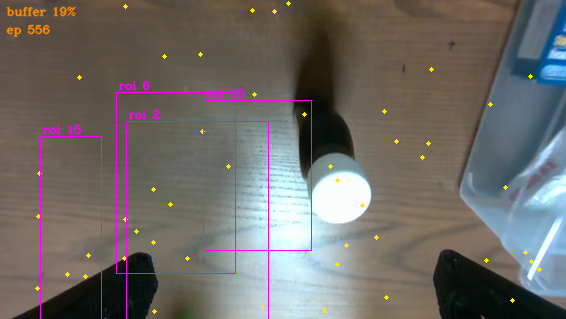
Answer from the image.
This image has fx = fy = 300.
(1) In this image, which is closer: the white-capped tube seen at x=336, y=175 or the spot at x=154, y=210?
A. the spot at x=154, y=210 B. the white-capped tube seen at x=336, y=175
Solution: B
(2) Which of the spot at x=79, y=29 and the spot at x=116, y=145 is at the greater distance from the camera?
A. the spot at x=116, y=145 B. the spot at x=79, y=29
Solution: A
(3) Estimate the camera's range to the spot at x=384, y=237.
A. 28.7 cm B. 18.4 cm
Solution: A
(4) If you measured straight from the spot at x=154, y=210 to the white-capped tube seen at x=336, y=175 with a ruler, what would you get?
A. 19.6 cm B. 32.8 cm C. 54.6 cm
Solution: A
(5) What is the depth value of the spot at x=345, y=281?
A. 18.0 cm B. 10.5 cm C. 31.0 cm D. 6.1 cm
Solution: C
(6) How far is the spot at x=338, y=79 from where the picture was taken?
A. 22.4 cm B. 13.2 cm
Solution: A
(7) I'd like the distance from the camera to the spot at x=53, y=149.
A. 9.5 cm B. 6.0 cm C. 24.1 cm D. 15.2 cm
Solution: C
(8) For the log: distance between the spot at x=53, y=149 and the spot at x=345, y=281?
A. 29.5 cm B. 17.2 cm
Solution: A
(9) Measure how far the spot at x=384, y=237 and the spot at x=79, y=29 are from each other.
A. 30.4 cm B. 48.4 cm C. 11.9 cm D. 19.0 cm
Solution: A
